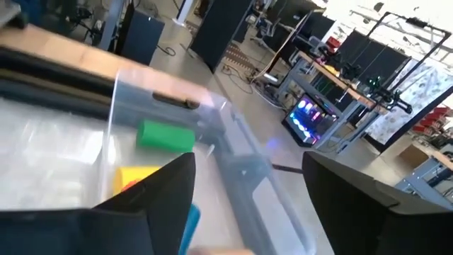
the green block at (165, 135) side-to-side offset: 7.7 centimeters to the left
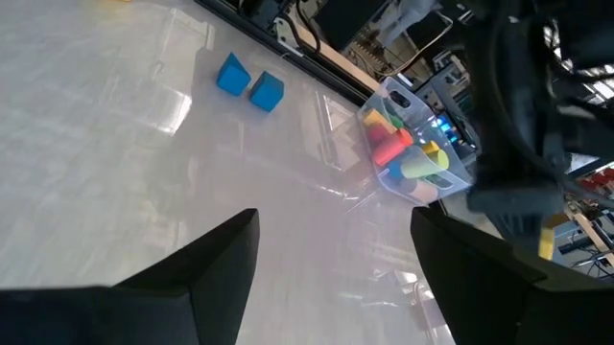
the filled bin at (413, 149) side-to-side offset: 13.9 centimeters to the right
